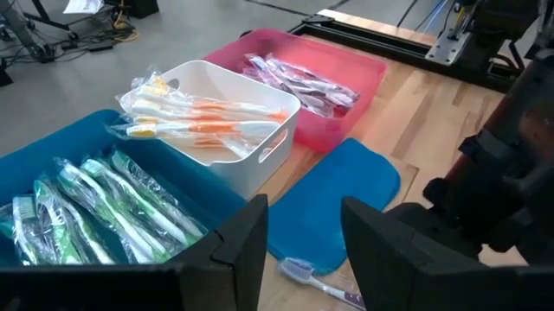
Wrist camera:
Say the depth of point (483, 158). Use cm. ~18.7 centimetres
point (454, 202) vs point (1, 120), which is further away Point (1, 120)
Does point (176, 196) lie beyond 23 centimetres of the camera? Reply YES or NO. YES
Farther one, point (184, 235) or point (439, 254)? Point (184, 235)
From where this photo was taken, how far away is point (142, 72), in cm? ~217.8 centimetres
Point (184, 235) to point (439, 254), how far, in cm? ~25.6 centimetres
